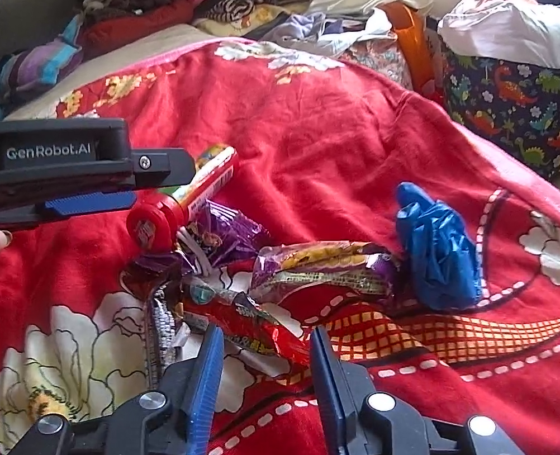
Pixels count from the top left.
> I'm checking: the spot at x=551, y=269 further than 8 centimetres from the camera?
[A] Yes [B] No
A
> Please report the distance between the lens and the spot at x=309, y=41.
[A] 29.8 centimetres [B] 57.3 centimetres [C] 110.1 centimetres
C
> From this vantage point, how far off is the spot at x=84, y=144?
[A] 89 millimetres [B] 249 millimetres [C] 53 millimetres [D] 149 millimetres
A
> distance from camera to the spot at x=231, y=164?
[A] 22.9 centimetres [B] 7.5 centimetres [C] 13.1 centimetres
A
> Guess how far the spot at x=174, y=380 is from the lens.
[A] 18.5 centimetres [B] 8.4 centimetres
B
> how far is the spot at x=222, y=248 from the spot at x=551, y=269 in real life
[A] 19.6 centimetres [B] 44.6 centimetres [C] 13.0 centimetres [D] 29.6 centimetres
A
